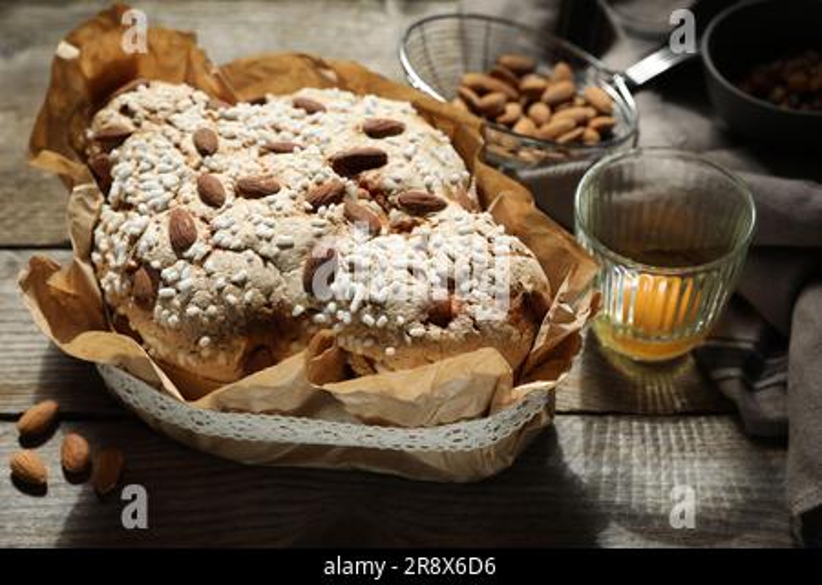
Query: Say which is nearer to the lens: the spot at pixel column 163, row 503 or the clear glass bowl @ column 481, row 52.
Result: spot at pixel column 163, row 503
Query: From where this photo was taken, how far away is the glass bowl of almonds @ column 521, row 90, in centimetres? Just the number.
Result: 89.8
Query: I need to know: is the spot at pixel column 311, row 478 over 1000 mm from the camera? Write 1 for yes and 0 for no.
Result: 0
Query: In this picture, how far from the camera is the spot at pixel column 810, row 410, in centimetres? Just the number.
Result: 76.2
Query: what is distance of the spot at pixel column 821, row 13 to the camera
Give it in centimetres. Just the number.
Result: 88.0
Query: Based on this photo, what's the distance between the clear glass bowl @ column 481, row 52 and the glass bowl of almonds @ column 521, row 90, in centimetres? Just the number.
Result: 4.6
